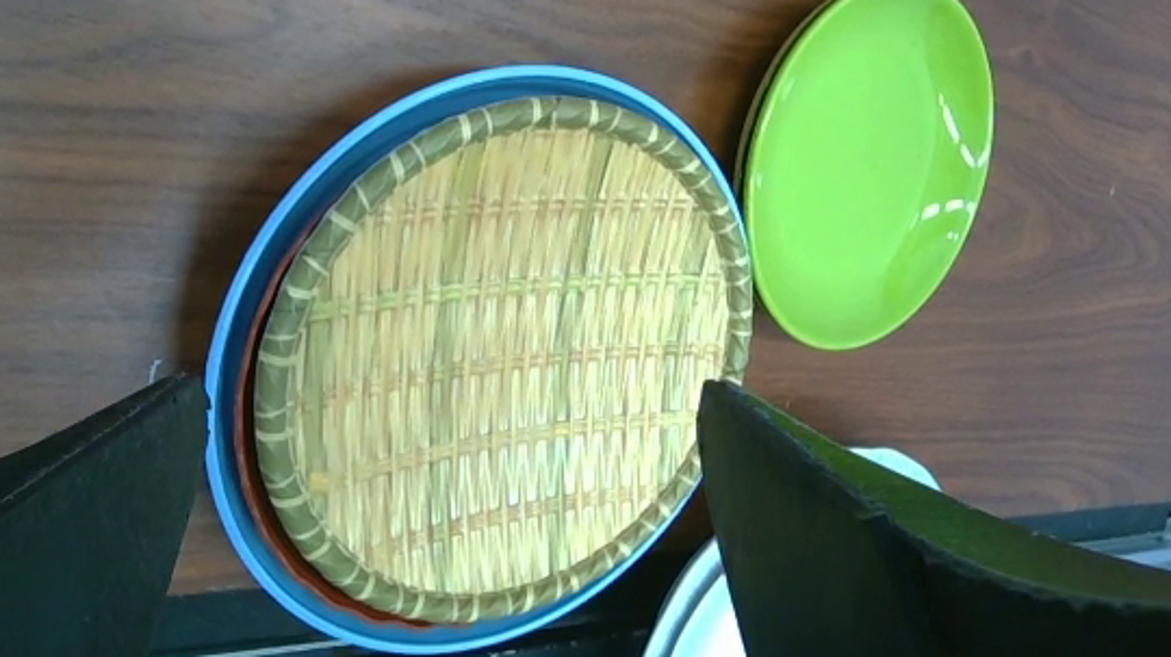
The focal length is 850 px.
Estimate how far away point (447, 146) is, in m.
0.235
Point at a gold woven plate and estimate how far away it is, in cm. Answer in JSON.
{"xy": [506, 356], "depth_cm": 27.8}
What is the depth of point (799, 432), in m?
0.112
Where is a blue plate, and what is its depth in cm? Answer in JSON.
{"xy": [226, 378], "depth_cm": 22.7}
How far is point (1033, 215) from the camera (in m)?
0.443
